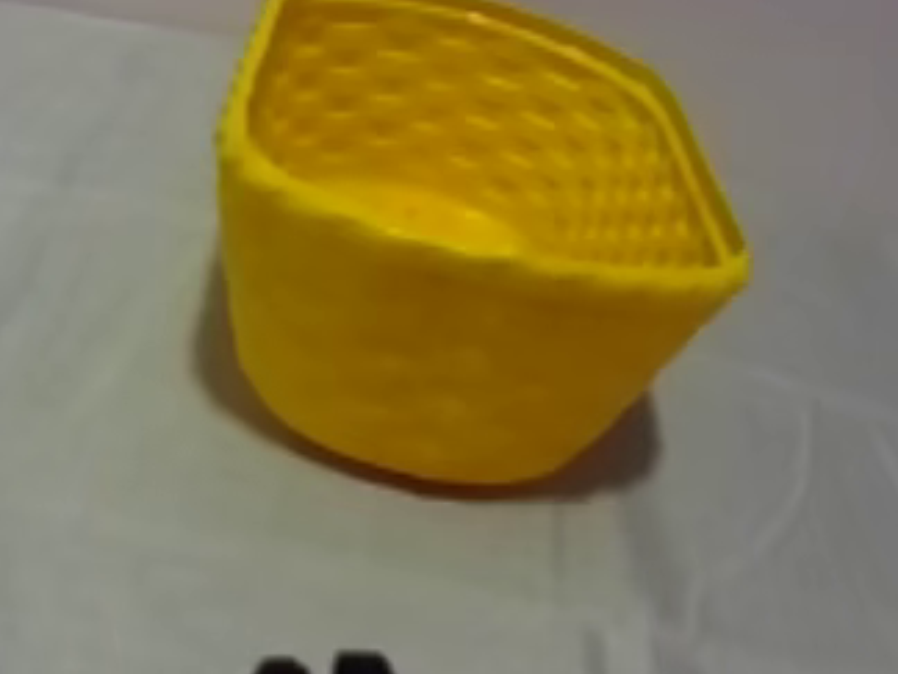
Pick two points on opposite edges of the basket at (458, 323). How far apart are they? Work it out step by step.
True size ≈ 15.8 cm
Opposite edges: (220, 170), (712, 315)
Apparent size = √((712 − 220)² + (315 − 170)²) = 513 px
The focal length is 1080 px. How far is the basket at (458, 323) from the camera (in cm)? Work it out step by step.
Depth = focal length × true size / apparent size = 1080 × 15.8 / 513 = 33.3 cm
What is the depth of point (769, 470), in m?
0.434
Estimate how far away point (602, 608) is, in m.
0.359
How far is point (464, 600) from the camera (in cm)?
34.7
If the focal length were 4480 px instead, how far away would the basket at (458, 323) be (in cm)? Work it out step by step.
Depth = focal length × true size / apparent size = 4480 × 15.8 / 513 = 138.0 cm
